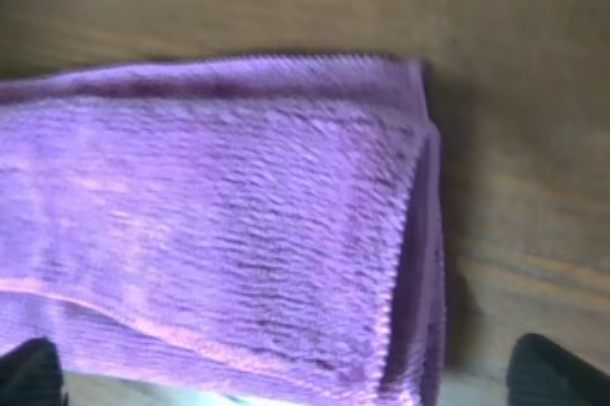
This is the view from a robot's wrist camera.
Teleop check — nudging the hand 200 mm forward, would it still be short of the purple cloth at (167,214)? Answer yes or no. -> no
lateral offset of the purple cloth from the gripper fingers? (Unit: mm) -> left 38
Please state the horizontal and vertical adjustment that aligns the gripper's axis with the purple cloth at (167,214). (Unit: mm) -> left 38 / down 28
